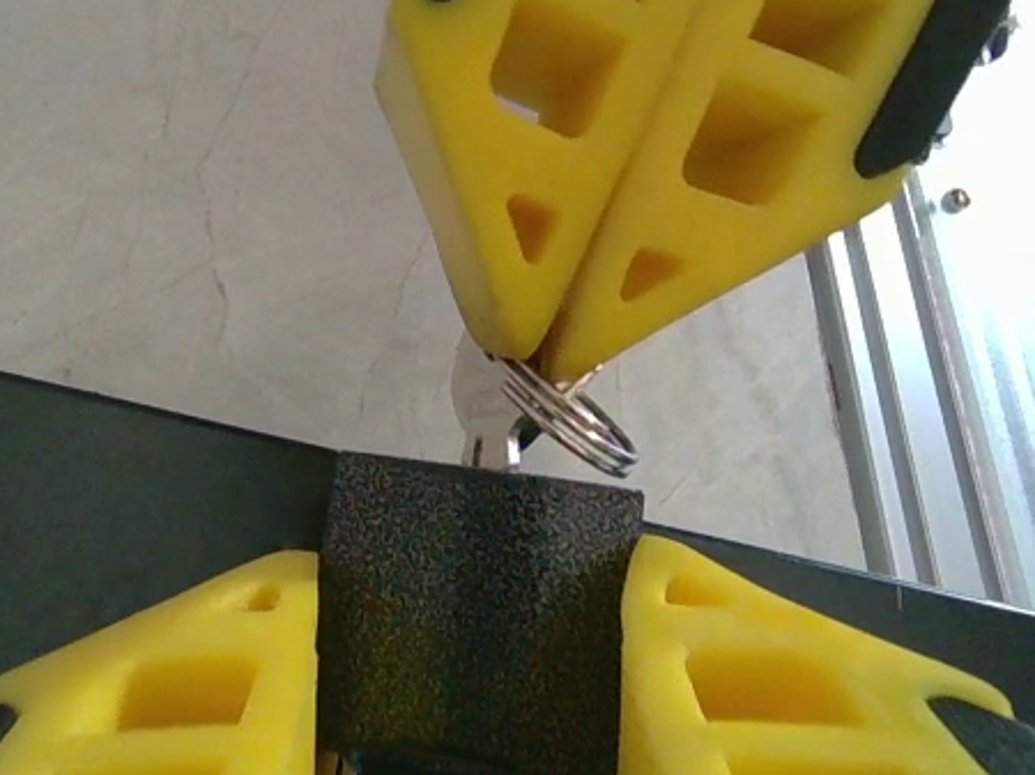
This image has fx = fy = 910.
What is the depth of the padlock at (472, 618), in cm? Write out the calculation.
Actual size ≈ 2.5 cm
Opposite edges: (455, 759), (490, 474)
Size in the image = √((490 − 455)² + (759 − 474)²) = 287 px
Depth = focal length × actual size ÷ size in the image = 910 × 2.5 ÷ 287 = 7.9 cm
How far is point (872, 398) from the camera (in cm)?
36.1
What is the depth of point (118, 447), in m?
0.104
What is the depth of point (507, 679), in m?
0.081
